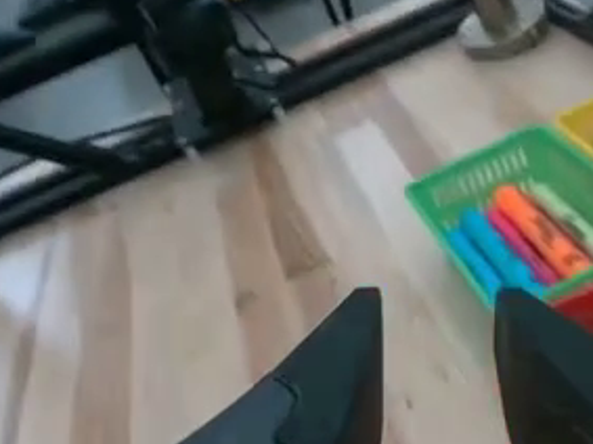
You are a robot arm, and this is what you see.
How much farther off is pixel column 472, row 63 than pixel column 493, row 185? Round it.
approximately 8 inches
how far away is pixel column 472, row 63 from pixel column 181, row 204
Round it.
approximately 13 inches
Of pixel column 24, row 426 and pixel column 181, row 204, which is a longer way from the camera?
pixel column 181, row 204
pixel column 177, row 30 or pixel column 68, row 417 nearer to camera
pixel column 68, row 417
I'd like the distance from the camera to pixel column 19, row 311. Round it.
approximately 26 inches
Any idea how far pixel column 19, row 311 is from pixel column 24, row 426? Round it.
approximately 6 inches
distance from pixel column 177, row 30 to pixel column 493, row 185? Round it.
approximately 15 inches
